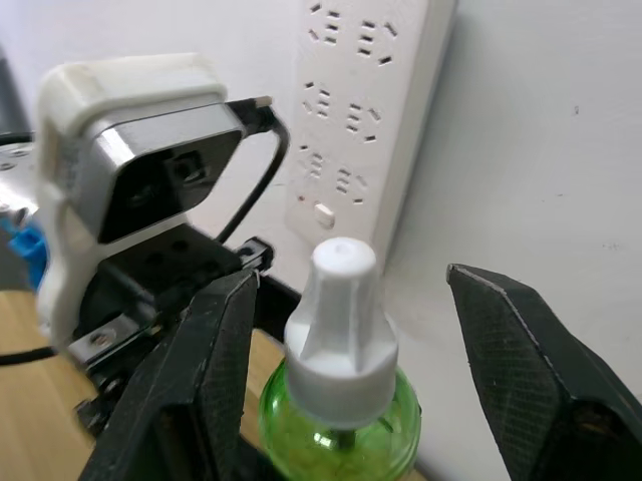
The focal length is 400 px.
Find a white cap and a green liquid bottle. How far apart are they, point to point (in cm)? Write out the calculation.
White cap: at (342, 348), depth ≈ 8.9 cm
Green liquid bottle: at (339, 413), depth ≈ 9.2 cm
Gap across the image ≈ 1.6 cm
Depth gap = 9.2 - 8.9 = 0.3 cm
Straight-line distance = sqrt(gap across the image^2 + depth gap^2) = sqrt(1.6^2 + 0.3^2) = 1.6 cm
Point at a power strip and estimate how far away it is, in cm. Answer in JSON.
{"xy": [371, 54], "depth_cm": 20.4}
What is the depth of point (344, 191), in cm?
25.7
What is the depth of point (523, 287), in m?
0.079
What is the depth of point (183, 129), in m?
0.104
